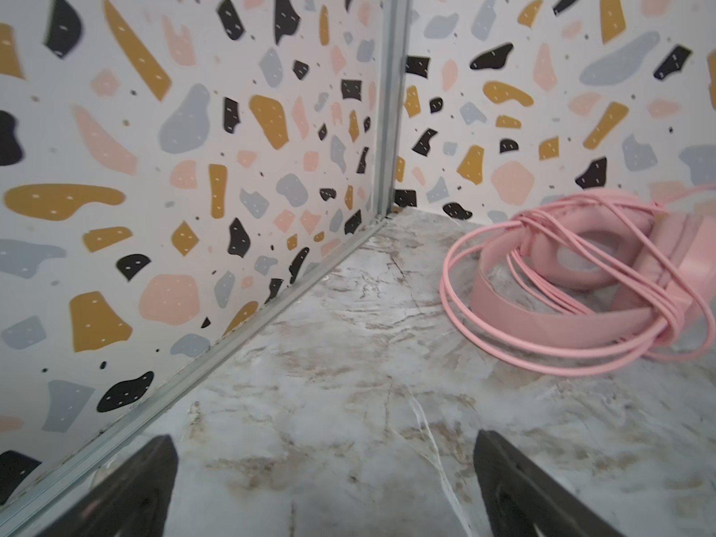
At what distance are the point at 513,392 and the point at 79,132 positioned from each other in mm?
365

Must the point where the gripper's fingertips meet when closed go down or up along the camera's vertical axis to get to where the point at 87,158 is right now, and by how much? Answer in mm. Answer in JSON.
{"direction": "up", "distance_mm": 129}

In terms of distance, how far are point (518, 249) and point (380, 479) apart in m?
0.295

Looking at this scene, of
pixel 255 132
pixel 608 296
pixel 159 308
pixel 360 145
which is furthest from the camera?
pixel 360 145

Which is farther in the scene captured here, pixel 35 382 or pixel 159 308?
pixel 159 308

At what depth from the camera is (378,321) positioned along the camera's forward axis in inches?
12.14

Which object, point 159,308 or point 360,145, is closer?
point 159,308

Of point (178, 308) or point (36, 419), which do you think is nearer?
point (36, 419)

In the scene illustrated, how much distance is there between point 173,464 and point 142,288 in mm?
210

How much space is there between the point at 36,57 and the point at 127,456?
9.67 inches

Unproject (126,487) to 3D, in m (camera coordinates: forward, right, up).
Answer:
(0.071, -0.061, -0.054)

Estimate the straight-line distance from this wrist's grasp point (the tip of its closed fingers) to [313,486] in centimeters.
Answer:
11.8

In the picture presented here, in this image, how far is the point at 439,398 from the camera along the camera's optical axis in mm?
240

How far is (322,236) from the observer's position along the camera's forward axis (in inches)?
18.69

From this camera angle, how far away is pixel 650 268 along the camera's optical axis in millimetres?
266

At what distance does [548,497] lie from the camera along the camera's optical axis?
0.064m

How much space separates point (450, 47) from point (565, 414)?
44.9cm

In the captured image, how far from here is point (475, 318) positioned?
27.1 cm

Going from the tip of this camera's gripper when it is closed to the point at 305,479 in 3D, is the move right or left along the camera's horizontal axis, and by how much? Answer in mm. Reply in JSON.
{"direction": "left", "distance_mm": 23}

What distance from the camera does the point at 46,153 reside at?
0.180 meters

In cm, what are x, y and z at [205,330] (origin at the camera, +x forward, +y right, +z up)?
(32.0, -17.2, -6.5)

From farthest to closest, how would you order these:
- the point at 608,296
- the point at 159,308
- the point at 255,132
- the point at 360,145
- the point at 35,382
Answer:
the point at 360,145 > the point at 608,296 > the point at 255,132 > the point at 159,308 > the point at 35,382

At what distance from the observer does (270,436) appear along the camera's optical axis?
205mm

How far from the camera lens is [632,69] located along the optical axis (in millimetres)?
386

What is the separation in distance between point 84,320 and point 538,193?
0.564 m

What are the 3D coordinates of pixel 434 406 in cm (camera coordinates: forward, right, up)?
(23.3, 5.7, -9.9)

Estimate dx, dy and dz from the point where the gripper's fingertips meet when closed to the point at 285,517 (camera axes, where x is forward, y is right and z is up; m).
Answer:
(0.077, -0.032, -0.082)
